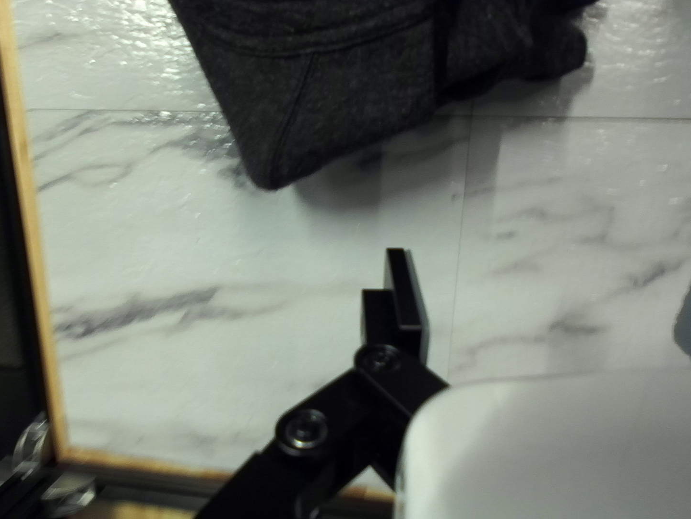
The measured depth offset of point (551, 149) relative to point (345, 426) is 21 centimetres.
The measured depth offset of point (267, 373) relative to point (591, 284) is 5 centimetres.
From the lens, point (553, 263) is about 32 centimetres away.
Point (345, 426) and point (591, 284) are 28 centimetres apart.
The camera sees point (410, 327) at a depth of 11 centimetres.
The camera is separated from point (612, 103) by 30 centimetres.
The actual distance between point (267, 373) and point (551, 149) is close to 25 centimetres.
